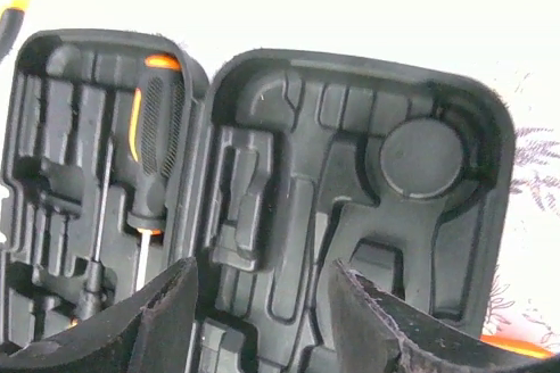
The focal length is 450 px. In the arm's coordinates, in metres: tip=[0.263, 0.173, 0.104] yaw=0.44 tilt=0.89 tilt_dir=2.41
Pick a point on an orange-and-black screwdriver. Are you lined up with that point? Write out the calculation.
Orange-and-black screwdriver: at (154, 126)
Going straight down, the gripper lands at: (334, 237)
Gap right in the image ~ -0.093 m
Gap up in the image ~ 0.057 m
Image right, in the arm's axes = (cos(yaw), sin(yaw)) = (cos(0.44), sin(0.44)) = (0.905, 0.426)
Image up, in the arm's axes = (-sin(yaw), cos(yaw)) = (-0.426, 0.905)
Move = gap right * image right + gap up * image up = -0.093 * (0.905, 0.426) + 0.057 * (-0.426, 0.905) = (-0.108, 0.012) m
New position = tip + move = (0.263, 0.173) + (-0.108, 0.012) = (0.155, 0.185) m
Length of the move = sqrt((-0.108)**2 + 0.012**2) = 0.109 m
Lined up (within 0.02 m)? 0.109 >= 0.02, so no
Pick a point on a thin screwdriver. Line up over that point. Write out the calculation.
Thin screwdriver: at (96, 291)
Going straight down, the gripper lands at: (334, 237)
Gap right in the image ~ -0.153 m
Gap up in the image ~ -0.043 m
Image right, in the arm's axes = (cos(yaw), sin(yaw)) = (cos(0.44), sin(0.44)) = (0.905, 0.426)
Image up, in the arm's axes = (-sin(yaw), cos(yaw)) = (-0.426, 0.905)
Move = gap right * image right + gap up * image up = -0.153 * (0.905, 0.426) + (-0.043) * (-0.426, 0.905) = (-0.120, -0.104) m
New position = tip + move = (0.263, 0.173) + (-0.120, -0.104) = (0.143, 0.069) m
Length of the move = sqrt((-0.120)**2 + (-0.104)**2) = 0.159 m
Lined up to begin with (within 0.02 m)? 0.159 >= 0.02, so no
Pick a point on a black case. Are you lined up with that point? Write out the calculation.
Black case: at (319, 159)
Going straight down, the gripper lands at: (334, 237)
Gap right in the image ~ -0.010 m
Gap up in the image ~ 0.039 m
Image right, in the arm's axes = (cos(yaw), sin(yaw)) = (cos(0.44), sin(0.44)) = (0.905, 0.426)
Image up, in the arm's axes = (-sin(yaw), cos(yaw)) = (-0.426, 0.905)
Move = gap right * image right + gap up * image up = -0.010 * (0.905, 0.426) + 0.039 * (-0.426, 0.905) = (-0.026, 0.031) m
New position = tip + move = (0.263, 0.173) + (-0.026, 0.031) = (0.237, 0.204) m
Length of the move = sqrt((-0.026)**2 + 0.031**2) = 0.040 m
Lined up (within 0.02 m)? 0.040 >= 0.02, so no
